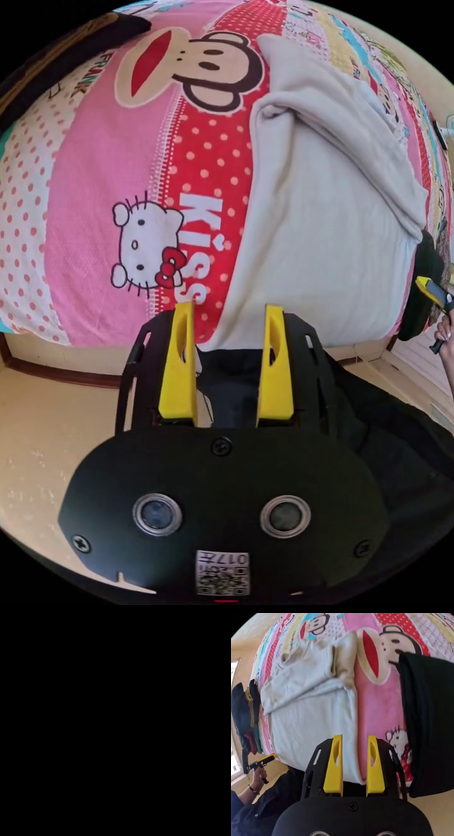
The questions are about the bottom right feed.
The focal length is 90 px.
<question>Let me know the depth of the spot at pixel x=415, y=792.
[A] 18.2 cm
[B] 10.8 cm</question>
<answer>B</answer>
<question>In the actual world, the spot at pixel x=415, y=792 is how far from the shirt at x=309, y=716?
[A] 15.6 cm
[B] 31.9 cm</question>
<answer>B</answer>
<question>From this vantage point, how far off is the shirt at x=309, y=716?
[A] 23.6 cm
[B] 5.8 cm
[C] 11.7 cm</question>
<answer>A</answer>
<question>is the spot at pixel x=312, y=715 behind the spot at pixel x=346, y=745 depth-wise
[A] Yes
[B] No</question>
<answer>A</answer>
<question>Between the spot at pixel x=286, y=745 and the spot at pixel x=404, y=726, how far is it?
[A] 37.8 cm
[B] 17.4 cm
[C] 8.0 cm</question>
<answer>A</answer>
